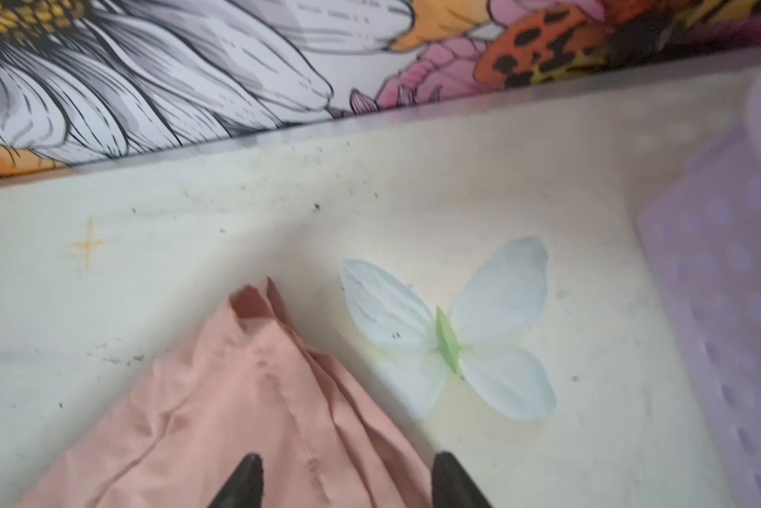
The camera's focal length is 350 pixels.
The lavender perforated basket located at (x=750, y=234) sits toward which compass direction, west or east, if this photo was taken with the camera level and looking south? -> west
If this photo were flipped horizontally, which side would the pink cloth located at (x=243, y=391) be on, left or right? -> right
